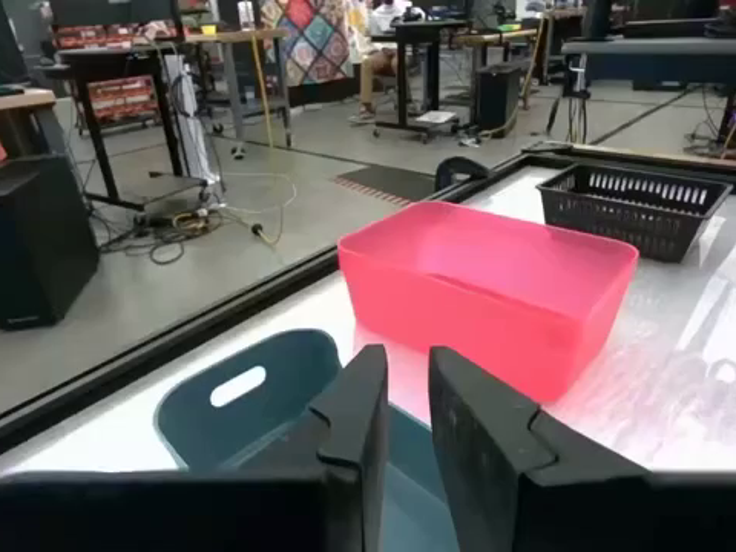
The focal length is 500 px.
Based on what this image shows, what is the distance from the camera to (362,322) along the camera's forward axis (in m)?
0.385

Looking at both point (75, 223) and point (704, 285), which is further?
point (75, 223)

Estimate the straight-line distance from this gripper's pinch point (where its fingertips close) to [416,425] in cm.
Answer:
14.4

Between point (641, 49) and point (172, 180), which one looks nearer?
point (641, 49)

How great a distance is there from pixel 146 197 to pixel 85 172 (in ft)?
2.398

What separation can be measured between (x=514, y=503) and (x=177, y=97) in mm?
3508

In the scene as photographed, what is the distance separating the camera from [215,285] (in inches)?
91.10

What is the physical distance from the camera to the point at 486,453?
7.0 centimetres

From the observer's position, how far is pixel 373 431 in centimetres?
6.8

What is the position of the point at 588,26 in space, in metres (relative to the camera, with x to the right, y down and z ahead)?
(0.451, -0.511, 1.019)

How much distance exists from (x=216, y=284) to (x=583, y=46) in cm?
180.9

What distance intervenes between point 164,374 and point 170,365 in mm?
11

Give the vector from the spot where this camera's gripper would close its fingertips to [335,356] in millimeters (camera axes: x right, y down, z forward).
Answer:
(-27, 25, 166)

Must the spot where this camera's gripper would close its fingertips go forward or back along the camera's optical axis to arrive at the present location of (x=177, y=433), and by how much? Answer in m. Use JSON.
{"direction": "forward", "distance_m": 0.126}

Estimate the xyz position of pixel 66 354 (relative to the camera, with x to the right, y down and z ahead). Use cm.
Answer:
(-114.1, 29.9, 185.2)

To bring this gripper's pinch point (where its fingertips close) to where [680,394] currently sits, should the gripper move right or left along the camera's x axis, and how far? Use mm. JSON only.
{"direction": "right", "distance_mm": 183}

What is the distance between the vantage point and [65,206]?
2.252 metres

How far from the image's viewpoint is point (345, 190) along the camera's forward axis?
134.69 inches

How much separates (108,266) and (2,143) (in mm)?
729

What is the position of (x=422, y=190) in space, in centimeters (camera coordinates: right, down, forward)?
(36.1, -56.6, 332.0)

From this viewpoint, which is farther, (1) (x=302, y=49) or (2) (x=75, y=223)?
(1) (x=302, y=49)

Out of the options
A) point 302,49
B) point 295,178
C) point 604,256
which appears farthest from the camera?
point 302,49

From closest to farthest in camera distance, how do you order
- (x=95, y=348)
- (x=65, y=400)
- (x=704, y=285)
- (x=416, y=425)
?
1. (x=416, y=425)
2. (x=65, y=400)
3. (x=704, y=285)
4. (x=95, y=348)

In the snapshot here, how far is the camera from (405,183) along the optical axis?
347.4 cm

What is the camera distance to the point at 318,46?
5.757m

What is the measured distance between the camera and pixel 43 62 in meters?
2.508

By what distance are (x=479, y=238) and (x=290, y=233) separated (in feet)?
8.080
